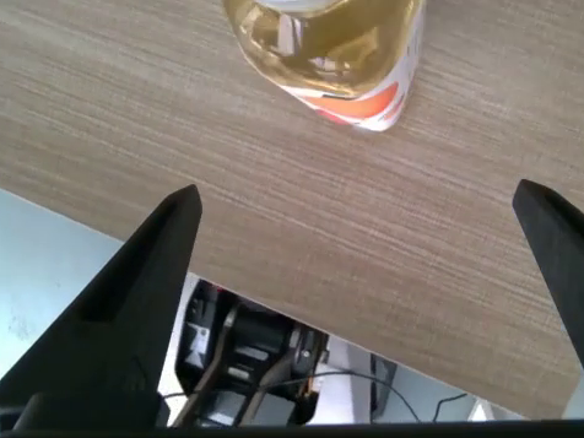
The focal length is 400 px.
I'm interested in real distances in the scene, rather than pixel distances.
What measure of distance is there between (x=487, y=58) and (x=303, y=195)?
0.141 meters

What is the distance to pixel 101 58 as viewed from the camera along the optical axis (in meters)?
0.298

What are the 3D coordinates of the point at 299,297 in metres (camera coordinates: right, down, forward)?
(0.006, 0.053, 0.274)

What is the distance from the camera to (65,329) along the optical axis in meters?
0.075

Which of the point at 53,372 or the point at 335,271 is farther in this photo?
the point at 335,271

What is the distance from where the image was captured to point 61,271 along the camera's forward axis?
1.288 m

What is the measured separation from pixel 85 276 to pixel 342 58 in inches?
52.35

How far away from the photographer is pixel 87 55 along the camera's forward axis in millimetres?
301

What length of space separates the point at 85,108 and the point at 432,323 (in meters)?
0.287

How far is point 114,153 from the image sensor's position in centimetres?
30.1

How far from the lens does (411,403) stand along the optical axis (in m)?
1.000

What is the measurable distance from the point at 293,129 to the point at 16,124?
0.218 metres

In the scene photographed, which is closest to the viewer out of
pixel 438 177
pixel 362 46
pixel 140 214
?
pixel 362 46

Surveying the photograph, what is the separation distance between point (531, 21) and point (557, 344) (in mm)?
196

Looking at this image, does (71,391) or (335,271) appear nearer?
(71,391)

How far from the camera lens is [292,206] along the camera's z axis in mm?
269

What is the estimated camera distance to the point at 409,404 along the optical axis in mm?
1002

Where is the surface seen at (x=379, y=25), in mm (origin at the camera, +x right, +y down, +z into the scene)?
(25, -55, 112)

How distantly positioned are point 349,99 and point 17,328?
5.035 ft

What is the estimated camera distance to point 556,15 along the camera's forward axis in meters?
0.219

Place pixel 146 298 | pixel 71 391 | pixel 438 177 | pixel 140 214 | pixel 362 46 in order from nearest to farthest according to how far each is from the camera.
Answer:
pixel 71 391 < pixel 146 298 < pixel 362 46 < pixel 438 177 < pixel 140 214

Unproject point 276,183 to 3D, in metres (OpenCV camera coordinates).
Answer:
(-0.009, -0.024, 0.271)

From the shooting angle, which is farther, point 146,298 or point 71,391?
point 146,298
